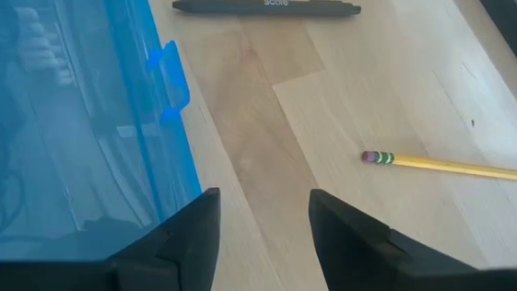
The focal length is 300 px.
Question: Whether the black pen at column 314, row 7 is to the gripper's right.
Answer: yes

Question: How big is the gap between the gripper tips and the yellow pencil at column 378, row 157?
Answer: approx. 5.0 inches

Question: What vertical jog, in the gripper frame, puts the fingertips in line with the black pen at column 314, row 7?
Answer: up by 3.2 inches

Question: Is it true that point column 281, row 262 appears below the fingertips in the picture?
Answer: yes

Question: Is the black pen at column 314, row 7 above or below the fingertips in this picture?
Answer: above

